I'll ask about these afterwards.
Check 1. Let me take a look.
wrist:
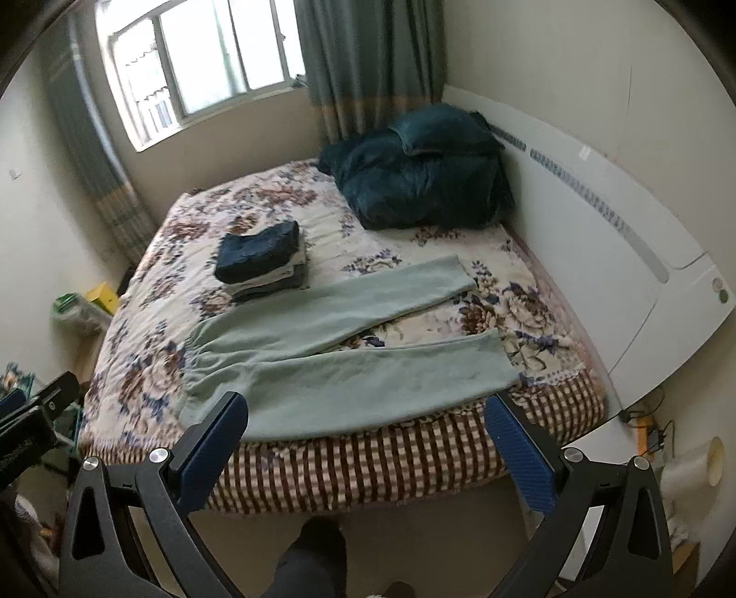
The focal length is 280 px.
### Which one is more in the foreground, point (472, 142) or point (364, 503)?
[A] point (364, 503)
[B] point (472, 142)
A

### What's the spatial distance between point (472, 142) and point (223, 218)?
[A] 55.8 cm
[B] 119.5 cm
B

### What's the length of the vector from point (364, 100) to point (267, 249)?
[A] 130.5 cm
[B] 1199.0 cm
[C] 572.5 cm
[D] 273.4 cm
A

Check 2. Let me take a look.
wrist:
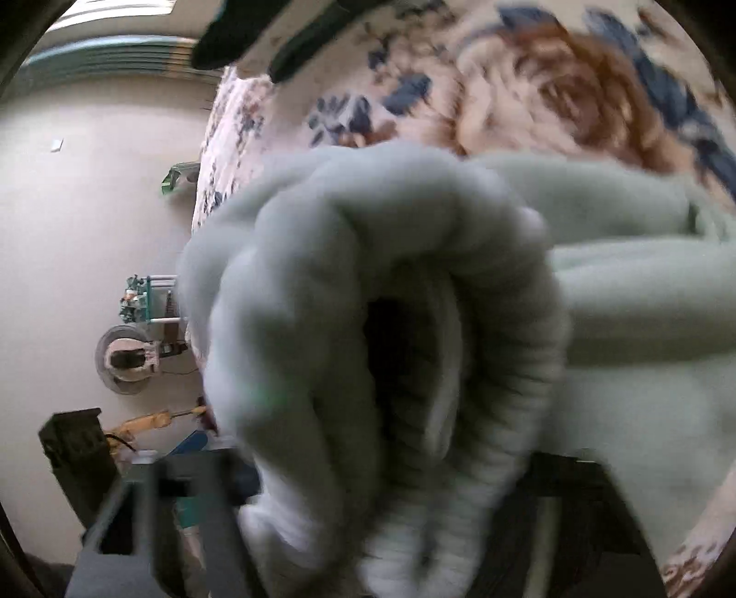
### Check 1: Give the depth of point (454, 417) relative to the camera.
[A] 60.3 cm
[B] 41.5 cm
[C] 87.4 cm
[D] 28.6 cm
A

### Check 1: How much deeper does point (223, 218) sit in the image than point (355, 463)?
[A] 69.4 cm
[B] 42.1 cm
A

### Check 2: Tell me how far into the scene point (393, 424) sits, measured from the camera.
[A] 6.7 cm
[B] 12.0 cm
A

